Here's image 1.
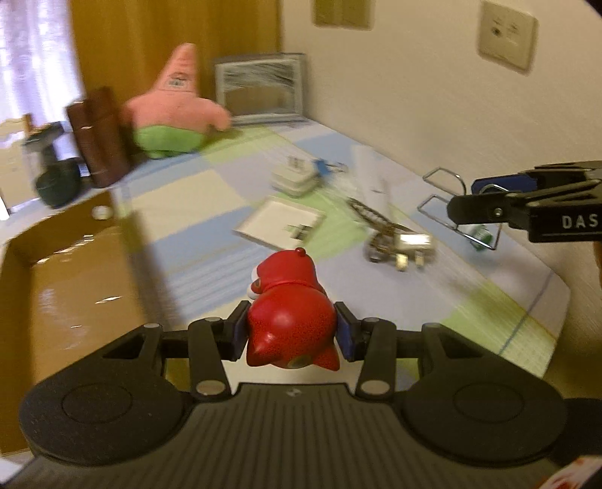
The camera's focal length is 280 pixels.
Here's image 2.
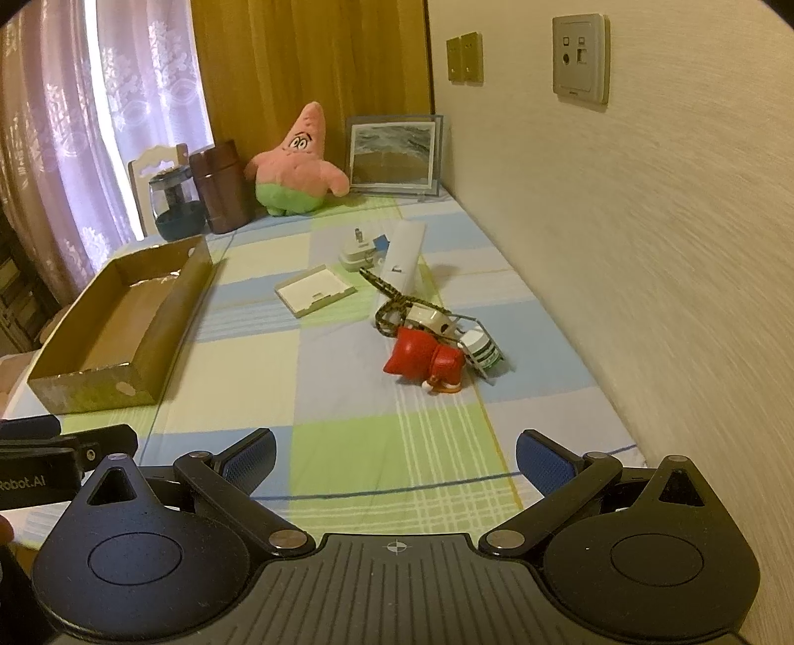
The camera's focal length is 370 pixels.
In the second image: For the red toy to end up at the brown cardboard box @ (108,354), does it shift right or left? left
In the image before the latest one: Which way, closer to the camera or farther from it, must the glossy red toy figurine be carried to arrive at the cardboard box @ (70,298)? farther
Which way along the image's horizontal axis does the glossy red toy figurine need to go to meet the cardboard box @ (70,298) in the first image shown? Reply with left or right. left
